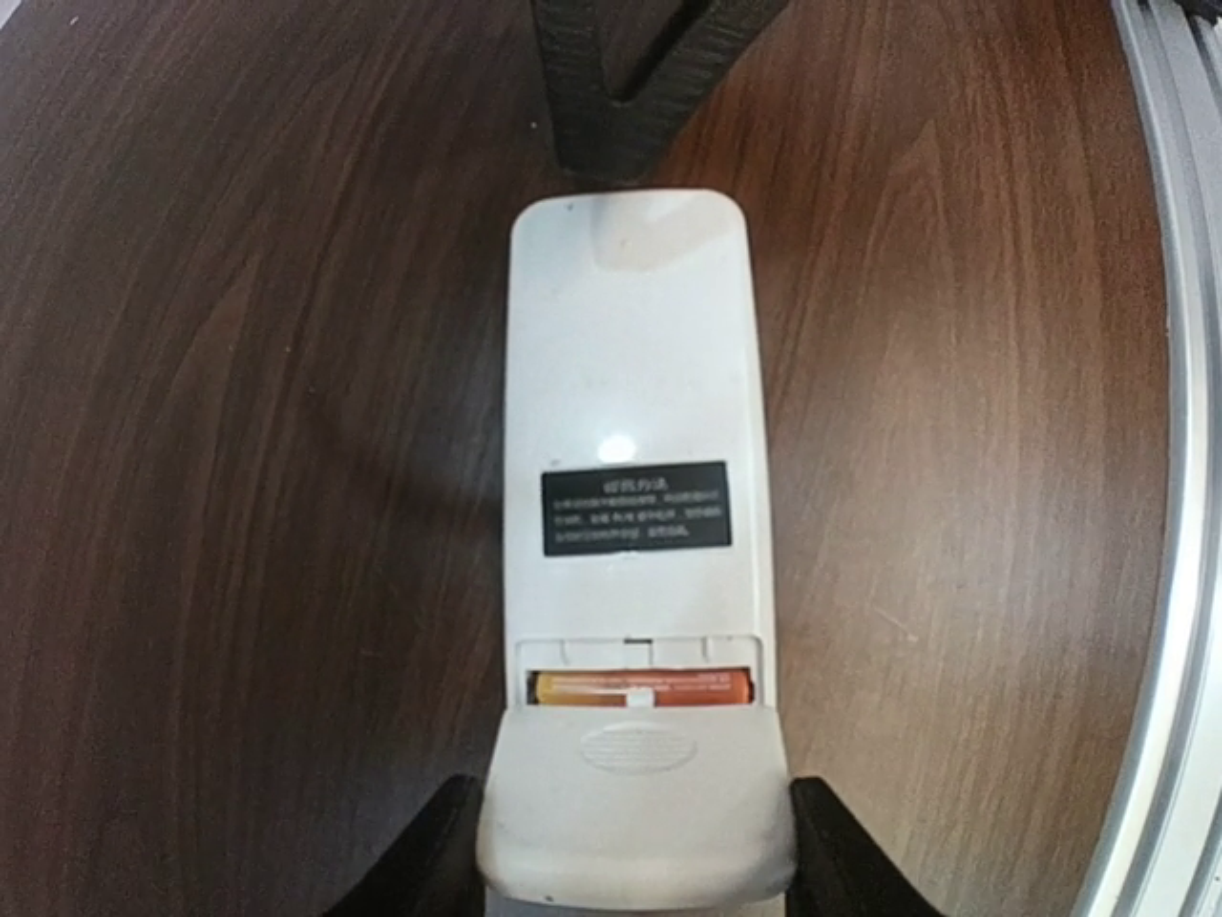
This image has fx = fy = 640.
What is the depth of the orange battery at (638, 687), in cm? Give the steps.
True size ≈ 4.3 cm
Opposite edges: (529, 687), (751, 687)
Apparent size = 751 - 529 = 222 px
Depth = focal length * true size / apparent size = 640 * 4.3 / 222 = 12.4 cm
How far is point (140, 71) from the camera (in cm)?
19.3
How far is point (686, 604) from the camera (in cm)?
12.0
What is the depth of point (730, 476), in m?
0.123
